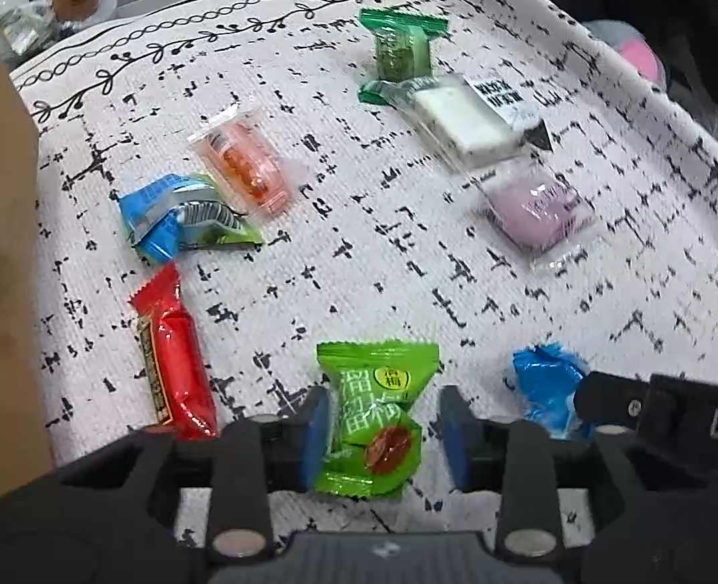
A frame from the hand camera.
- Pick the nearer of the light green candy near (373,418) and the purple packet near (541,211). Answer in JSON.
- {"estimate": "light green candy"}
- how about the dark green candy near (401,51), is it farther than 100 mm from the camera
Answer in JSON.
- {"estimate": true}
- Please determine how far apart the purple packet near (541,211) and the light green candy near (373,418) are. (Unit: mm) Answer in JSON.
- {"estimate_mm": 124}
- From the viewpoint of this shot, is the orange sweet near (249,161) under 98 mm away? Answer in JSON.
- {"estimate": false}
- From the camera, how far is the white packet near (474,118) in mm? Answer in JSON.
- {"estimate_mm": 245}
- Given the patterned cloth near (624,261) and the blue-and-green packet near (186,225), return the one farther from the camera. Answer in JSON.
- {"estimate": "patterned cloth"}
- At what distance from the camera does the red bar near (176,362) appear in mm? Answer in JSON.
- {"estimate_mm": 165}
